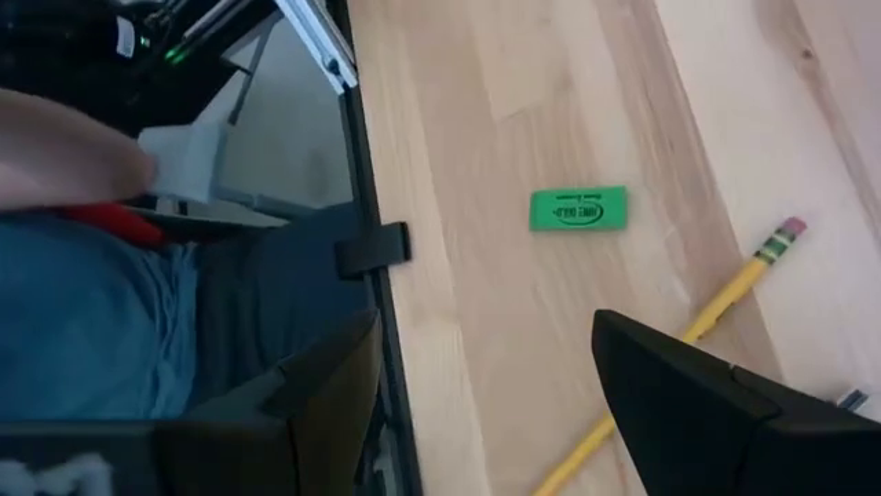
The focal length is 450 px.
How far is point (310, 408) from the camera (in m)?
0.064
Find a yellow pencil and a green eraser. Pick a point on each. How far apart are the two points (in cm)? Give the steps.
Yellow pencil: pixel (717, 306), depth: about 18.3 cm
Green eraser: pixel (578, 208), depth: about 21.6 cm
Gap across the image: about 6.5 cm
Depth gap = 21.6 - 18.3 = 3.3 cm
Straight-line distance = sqrt(gap across the image^2 + depth gap^2) = sqrt(6.5^2 + 3.3^2) = 7.3 cm
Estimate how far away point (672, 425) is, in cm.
7.4
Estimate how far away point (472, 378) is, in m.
0.244
